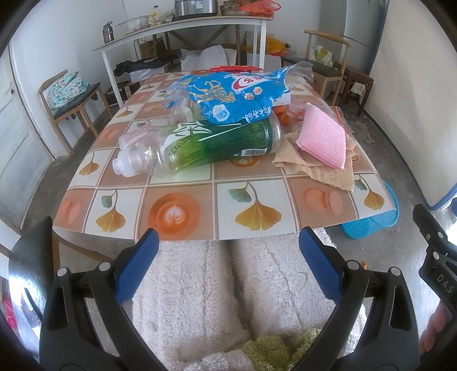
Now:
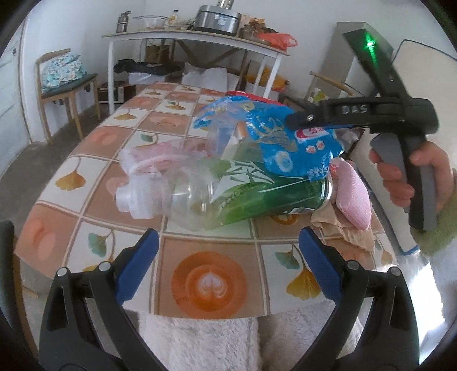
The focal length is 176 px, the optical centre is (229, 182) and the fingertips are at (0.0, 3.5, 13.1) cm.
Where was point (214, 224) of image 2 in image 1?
[172, 170]
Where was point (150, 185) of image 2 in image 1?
[130, 153]
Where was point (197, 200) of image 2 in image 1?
[155, 154]
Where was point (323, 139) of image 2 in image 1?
[260, 85]
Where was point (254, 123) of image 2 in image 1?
[193, 90]
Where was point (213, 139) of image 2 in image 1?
[183, 114]
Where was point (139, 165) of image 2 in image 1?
[128, 144]
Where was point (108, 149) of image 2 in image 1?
[113, 140]
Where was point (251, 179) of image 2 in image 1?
[191, 132]
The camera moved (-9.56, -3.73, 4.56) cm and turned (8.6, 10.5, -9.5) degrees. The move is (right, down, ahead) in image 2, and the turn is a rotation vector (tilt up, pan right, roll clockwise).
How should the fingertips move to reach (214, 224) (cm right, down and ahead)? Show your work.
Match in image 1: (172, 170)
Lens distortion: small
Without the rotation = (172, 170) rotated by (-8.6, -10.5, 9.5) degrees = (135, 184)
Parallax in x = 135 - 214 = -79 px
Pixels from centre = 135 - 229 = -94 px
Depth = (focal length × move right - pixels from centre × move ahead) / parallax = (176 × (-9.56) - (-94) × 4.56) / (-79) = (-1682.56 - (-428.64)) / (-79) = -1253.92 / (-79) = 15.9 cm
Right of the camera = (x - centre x) × depth / focal length = (214 - 229) × 15.9 / 176 = -1.4 cm
Down from the camera = (y - centre y) × depth / focal length = (224 - 182) × 15.9 / 176 = 3.8 cm
From the fingertips = (right, down, depth) - fingertips = (-1.4, 3.8, 15.9) - (0.0, 3.5, 13.1) = (-1.4, 0.3, 2.8) cm
Between the fingers? no
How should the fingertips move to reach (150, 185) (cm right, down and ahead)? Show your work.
Match in image 1: (130, 153)
Lens distortion: too large to triangulate
Depth ≈ 13.8 cm
Right of the camera ≈ -6.7 cm
Down from the camera ≈ 0.3 cm
From the fingertips = (right, down, depth) - fingertips = (-6.7, 0.3, 13.8) - (0.0, 3.5, 13.1) = (-6.7, -3.2, 0.7) cm
Between the fingers? no
